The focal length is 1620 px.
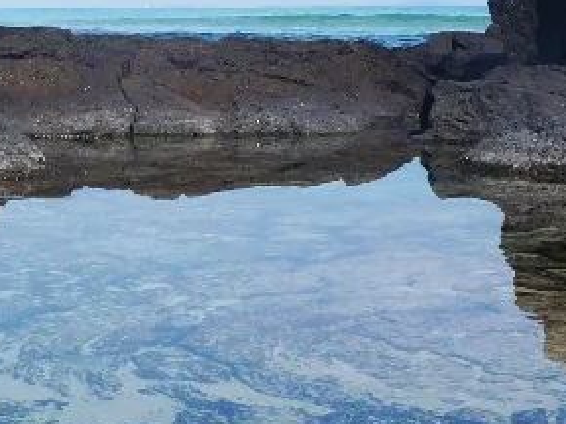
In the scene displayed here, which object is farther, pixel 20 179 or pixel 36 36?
pixel 36 36

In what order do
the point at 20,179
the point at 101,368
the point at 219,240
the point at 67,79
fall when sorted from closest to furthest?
the point at 101,368
the point at 219,240
the point at 20,179
the point at 67,79

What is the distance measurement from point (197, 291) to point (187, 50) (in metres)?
14.9

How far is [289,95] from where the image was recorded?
2427 cm

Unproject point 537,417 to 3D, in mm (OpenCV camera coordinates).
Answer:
(1137, 923, 7609)

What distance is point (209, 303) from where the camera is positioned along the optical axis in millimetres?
10385

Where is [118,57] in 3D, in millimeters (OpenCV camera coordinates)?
(-2493, -2345, 24450)

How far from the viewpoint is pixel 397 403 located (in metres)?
7.85

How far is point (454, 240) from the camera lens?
13.2m

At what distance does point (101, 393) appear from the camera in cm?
795

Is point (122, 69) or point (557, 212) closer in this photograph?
point (557, 212)

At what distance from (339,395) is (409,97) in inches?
715

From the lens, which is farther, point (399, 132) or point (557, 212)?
point (399, 132)

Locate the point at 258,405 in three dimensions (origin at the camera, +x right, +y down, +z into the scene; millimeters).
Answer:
(-125, 915, 7788)

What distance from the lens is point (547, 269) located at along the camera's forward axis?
38.6 ft

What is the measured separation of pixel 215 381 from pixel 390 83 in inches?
716

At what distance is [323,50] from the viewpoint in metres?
26.4

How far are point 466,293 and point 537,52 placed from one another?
14.4m

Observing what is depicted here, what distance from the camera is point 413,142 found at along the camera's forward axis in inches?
859

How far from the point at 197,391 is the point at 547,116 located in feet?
37.2

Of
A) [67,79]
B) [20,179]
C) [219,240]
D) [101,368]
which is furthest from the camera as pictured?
[67,79]

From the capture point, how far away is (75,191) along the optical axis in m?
16.4

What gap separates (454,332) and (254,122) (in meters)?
13.9
